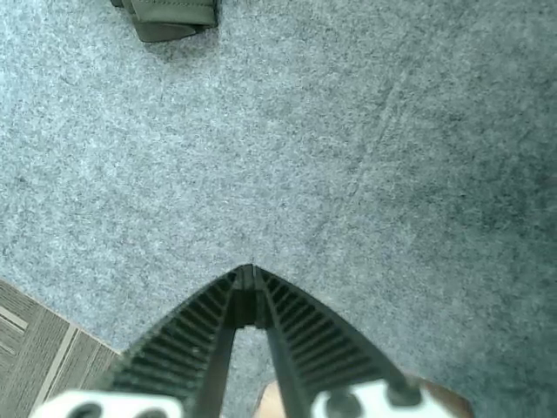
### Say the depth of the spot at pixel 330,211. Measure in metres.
0.253 m.

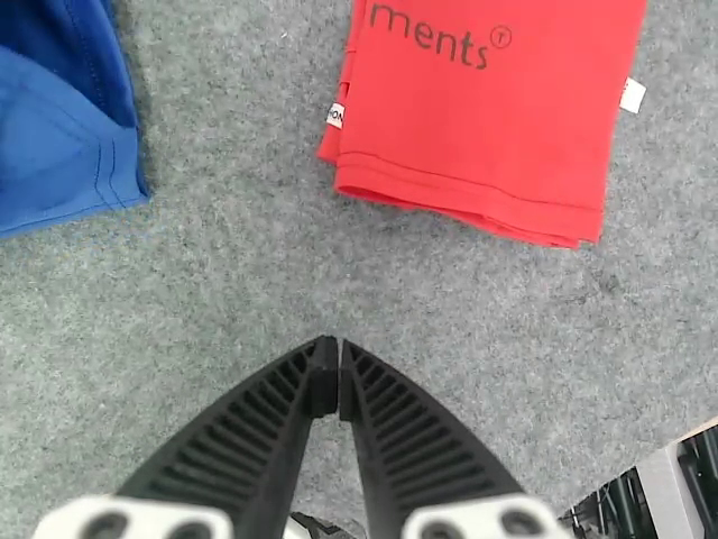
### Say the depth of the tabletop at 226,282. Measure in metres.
0.260 m.

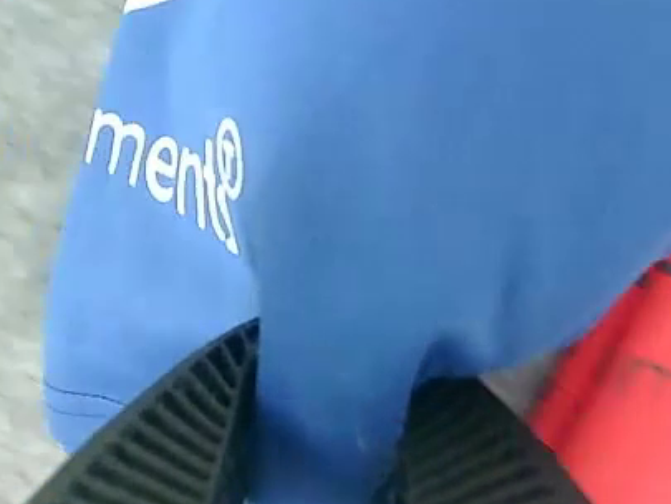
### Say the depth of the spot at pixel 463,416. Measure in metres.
0.106 m.

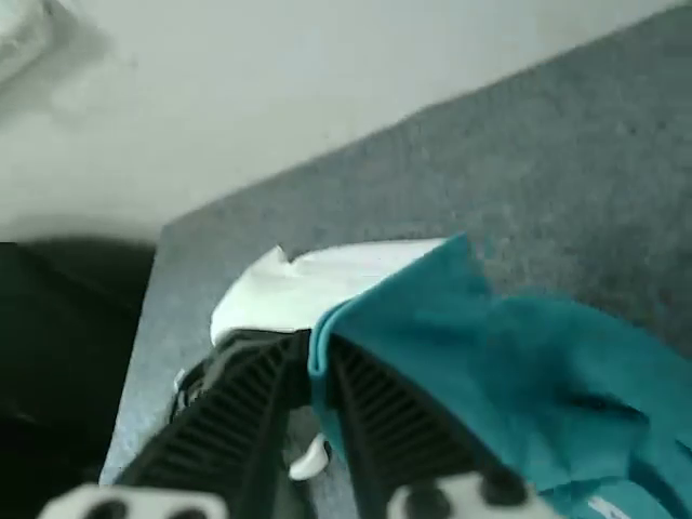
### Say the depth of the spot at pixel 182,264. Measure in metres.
0.605 m.

